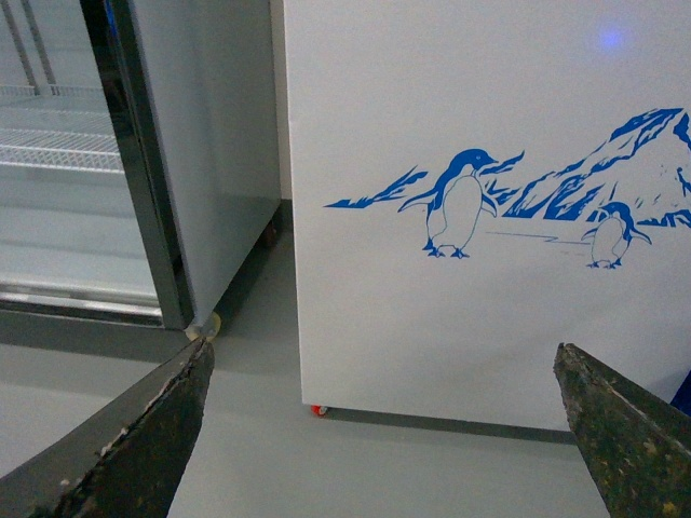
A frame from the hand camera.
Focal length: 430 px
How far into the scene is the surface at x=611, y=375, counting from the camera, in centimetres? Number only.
8.5

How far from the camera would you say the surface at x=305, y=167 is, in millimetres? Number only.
445

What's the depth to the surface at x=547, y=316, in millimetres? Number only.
508

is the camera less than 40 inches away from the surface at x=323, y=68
yes

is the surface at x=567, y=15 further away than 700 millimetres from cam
no

